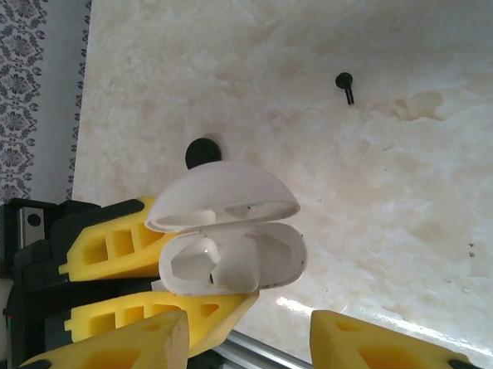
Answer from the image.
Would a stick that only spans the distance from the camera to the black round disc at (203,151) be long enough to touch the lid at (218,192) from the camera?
yes
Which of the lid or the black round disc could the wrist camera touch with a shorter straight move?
the lid
